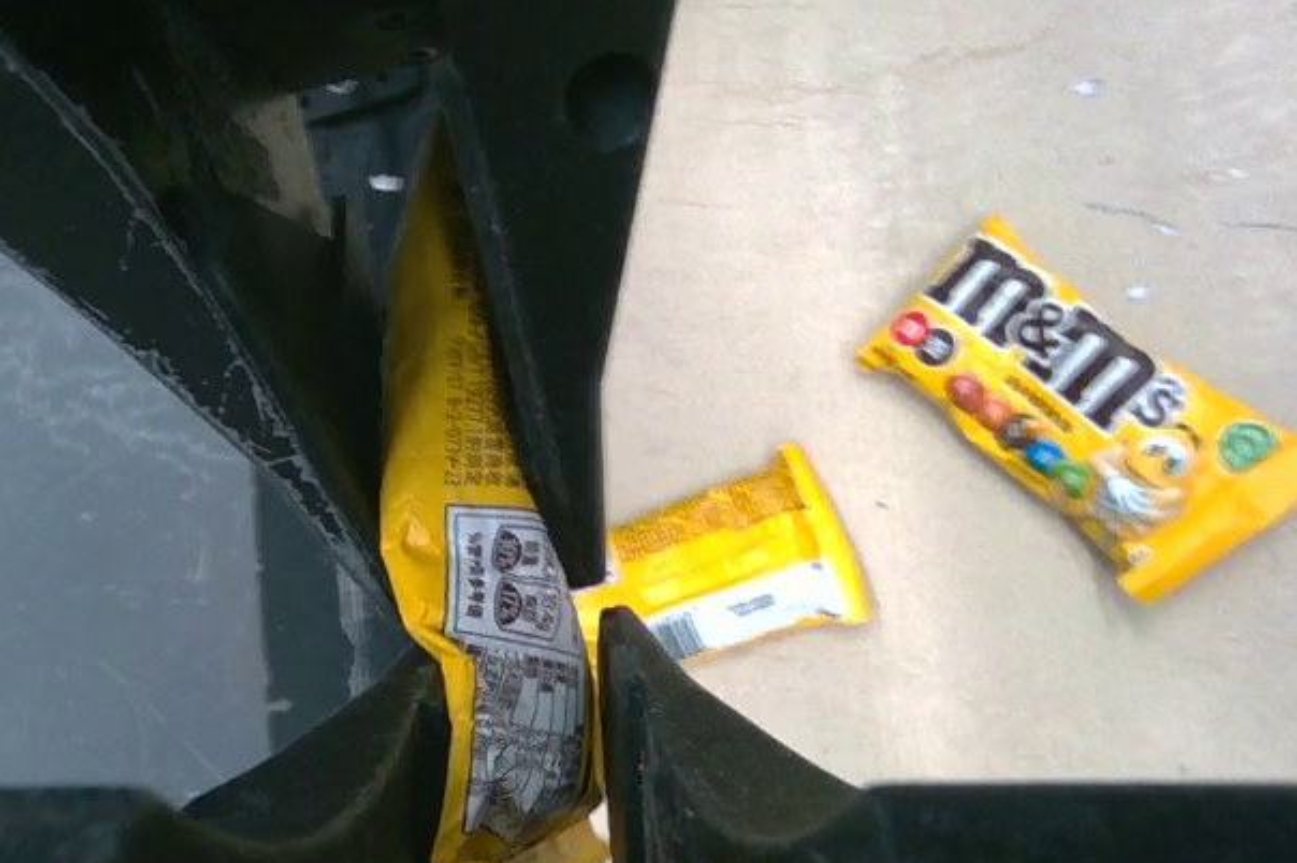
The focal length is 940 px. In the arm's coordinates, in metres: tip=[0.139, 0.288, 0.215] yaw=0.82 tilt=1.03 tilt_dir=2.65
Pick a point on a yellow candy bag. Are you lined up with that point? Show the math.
Yellow candy bag: pixel (733, 565)
Going straight down, the gripper lands at: (753, 608)
Gap right in the picture ≈ -0.006 m
Gap up in the picture ≈ 0.015 m
Picture right, in the arm's axes = (cos(yaw), sin(yaw)) = (cos(0.82), sin(0.82)) = (0.682, 0.731)
Picture up, in the arm's axes = (-sin(yaw), cos(yaw)) = (-0.731, 0.682)
Move = gap right × picture right + gap up × picture up = -0.006 × (0.682, 0.731) + 0.015 × (-0.731, 0.682) = (-0.015, 0.006) m
Goal = tip + move = (0.139, 0.288) + (-0.015, 0.006) = (0.124, 0.294) m
Distance to move = √((-0.015)² + 0.006²) = 0.016 m
Lined up (within 0.02 m)? 0.016 < 0.02, so yes
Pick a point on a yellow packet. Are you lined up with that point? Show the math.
Yellow packet: pixel (1156, 458)
Going straight down, the gripper lands at: (753, 608)
Gap right in the picture ≈ 0.122 m
Gap up in the picture ≈ 0.044 m
Picture right, in the arm's axes = (cos(yaw), sin(yaw)) = (cos(0.82), sin(0.82)) = (0.682, 0.731)
Picture up, in the arm's axes = (-sin(yaw), cos(yaw)) = (-0.731, 0.682)
Move = gap right × picture right + gap up × picture up = 0.122 × (0.682, 0.731) + 0.044 × (-0.731, 0.682) = (0.051, 0.119) m
Goal = tip + move = (0.139, 0.288) + (0.051, 0.119) = (0.190, 0.407) m
Distance to move = √(0.051² + 0.119²) = 0.129 m
Lined up (within 0.02 m)? 0.129 ≥ 0.02, so no
